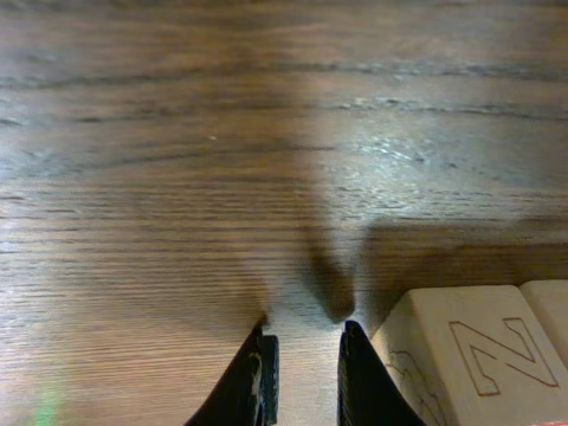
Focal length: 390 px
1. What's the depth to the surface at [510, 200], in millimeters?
~68 millimeters.
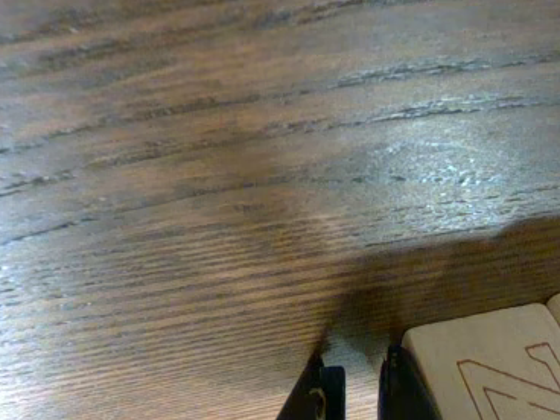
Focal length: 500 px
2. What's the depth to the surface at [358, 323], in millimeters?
~85 millimeters.
